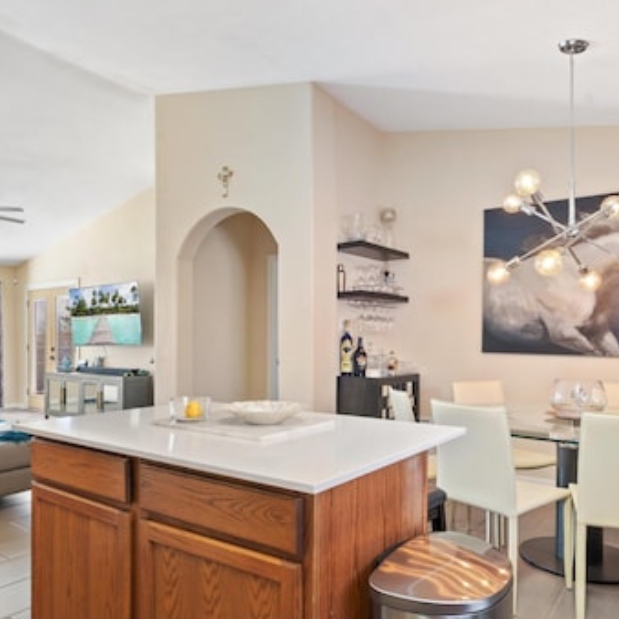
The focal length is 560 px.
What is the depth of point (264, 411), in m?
1.981
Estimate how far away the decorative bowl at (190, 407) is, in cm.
212.9
